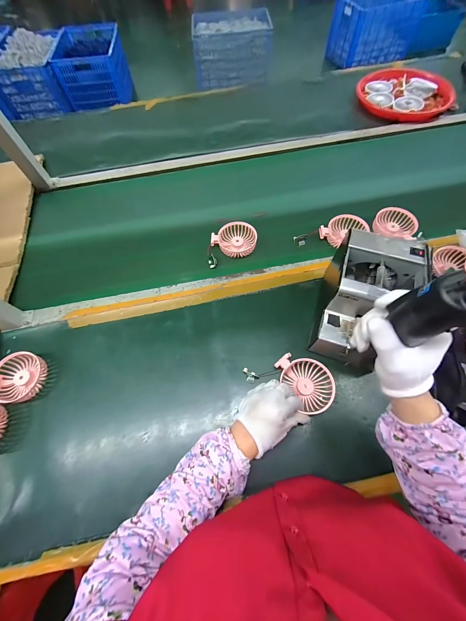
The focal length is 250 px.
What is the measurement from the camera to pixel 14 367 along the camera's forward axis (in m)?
0.477

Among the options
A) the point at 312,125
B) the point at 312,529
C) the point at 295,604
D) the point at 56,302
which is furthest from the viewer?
the point at 312,125

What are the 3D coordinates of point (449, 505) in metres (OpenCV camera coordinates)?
(0.234, 0.211, 0.269)

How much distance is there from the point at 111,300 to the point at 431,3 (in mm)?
2650

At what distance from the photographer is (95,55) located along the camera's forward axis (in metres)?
1.731

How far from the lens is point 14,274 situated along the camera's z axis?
1.908ft

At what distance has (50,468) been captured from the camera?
0.411 metres

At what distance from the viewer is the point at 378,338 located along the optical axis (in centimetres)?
23.5

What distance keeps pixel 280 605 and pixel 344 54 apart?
9.392 feet

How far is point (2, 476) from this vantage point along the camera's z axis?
0.400m

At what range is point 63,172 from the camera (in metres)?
0.742

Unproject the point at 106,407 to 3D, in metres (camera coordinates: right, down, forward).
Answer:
(-0.229, 0.175, 0.448)

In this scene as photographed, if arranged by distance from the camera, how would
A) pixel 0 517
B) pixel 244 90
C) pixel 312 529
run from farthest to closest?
pixel 244 90 → pixel 0 517 → pixel 312 529

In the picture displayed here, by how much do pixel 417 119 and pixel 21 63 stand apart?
2.503 m

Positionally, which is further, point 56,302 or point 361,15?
point 361,15

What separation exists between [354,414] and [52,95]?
9.131 feet

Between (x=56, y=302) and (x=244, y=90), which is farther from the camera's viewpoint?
(x=244, y=90)

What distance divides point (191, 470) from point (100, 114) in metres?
1.073

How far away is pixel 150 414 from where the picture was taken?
44.2 centimetres

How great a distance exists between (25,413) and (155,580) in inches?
15.60

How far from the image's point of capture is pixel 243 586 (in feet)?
0.670

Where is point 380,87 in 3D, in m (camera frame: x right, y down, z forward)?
(0.464, -0.702, 0.781)
